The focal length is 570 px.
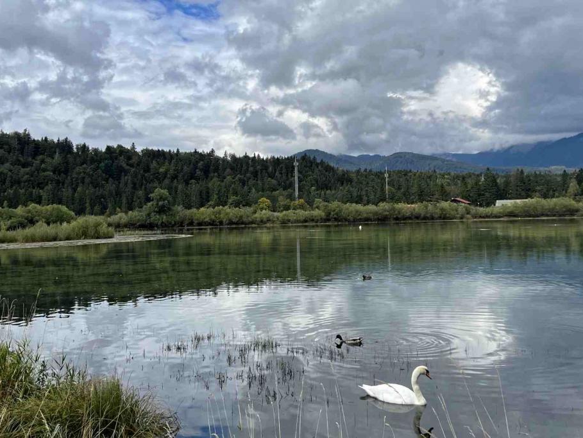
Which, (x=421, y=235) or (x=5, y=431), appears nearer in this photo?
(x=5, y=431)

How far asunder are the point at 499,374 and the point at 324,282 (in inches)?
702

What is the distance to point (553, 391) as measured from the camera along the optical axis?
13.1 meters

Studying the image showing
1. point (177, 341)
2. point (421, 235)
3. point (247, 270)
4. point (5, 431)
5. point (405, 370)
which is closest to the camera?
point (5, 431)

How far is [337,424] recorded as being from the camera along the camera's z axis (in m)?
11.7

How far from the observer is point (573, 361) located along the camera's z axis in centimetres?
1544

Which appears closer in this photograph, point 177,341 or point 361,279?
point 177,341

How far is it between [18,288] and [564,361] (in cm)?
2764

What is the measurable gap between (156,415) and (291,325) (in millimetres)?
9813

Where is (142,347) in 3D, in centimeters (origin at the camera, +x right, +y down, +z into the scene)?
(-476, 409, 1819)

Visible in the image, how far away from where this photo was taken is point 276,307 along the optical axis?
81.3 feet

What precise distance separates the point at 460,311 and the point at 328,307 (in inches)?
212

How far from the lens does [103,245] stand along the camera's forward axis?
230 feet

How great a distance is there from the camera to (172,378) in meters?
14.7

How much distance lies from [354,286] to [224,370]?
51.5 ft

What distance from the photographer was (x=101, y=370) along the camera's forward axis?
15.4m

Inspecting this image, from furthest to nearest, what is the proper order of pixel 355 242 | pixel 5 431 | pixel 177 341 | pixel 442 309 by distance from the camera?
pixel 355 242 > pixel 442 309 > pixel 177 341 > pixel 5 431

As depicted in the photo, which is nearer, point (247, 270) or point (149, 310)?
point (149, 310)

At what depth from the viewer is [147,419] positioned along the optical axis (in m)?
10.9

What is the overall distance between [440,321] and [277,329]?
19.2 ft

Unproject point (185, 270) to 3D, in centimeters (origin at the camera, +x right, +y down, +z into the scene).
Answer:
(-766, 372, 4096)

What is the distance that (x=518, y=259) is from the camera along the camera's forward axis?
4187cm

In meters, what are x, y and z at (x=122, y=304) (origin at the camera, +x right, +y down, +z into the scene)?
(-7.94, 4.00, 26.76)
